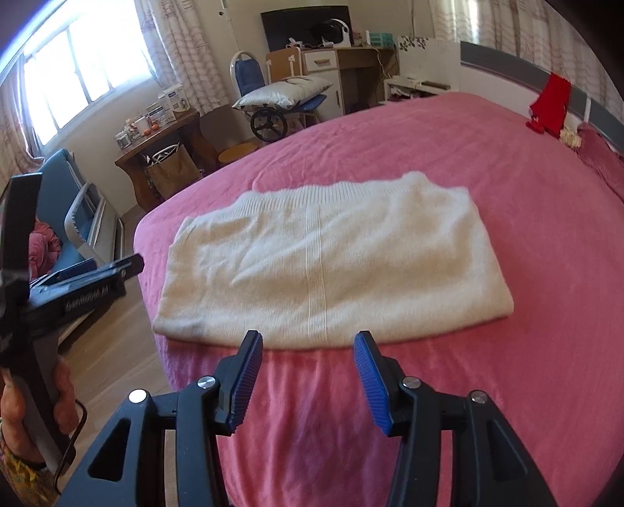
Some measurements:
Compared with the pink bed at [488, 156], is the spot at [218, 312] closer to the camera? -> yes
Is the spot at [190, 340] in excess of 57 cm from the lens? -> no
